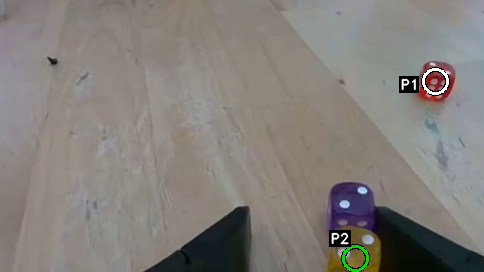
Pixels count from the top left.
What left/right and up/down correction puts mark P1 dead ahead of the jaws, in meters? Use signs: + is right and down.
(0.060, -0.037)
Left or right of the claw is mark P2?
right
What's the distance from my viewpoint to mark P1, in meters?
0.150
